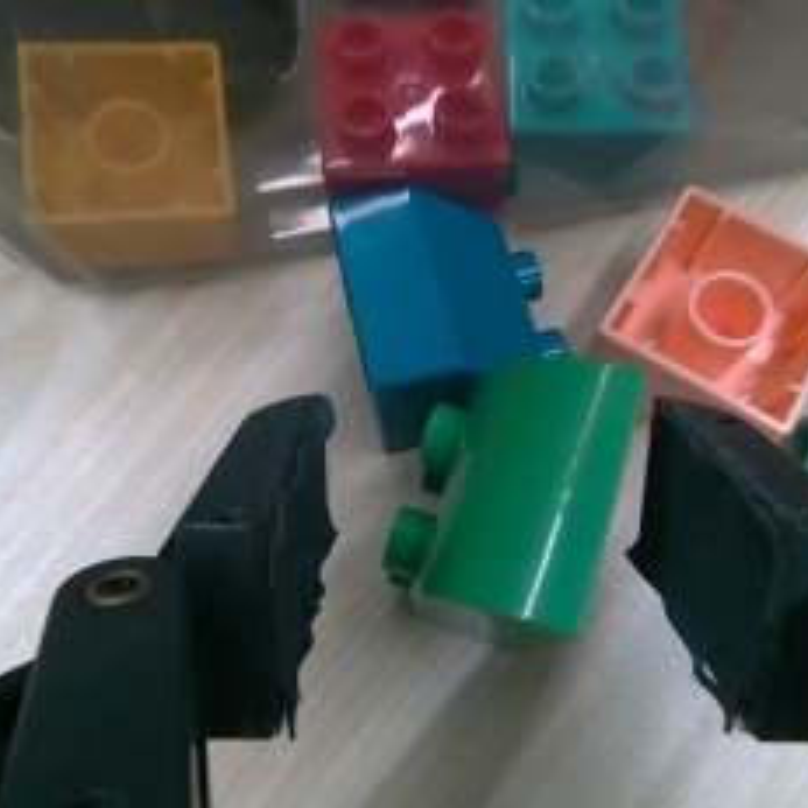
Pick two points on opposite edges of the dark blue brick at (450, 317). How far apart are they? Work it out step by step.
Physical span ≈ 3.4 cm
Edges: (415, 186), (470, 392)
Span in the image = √((470 - 415)² + (392 - 186)²) = 213 px
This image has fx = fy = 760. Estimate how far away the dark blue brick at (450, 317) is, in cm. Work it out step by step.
Depth = focal length · physical span / span in the image = 760 · 3.4 / 213 = 12.1 cm
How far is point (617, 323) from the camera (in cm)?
12.0
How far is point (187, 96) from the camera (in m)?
0.10
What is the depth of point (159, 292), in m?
0.15
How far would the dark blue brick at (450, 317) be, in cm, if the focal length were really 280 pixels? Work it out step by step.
Depth = focal length · physical span / span in the image = 280 · 3.4 / 213 = 4.5 cm
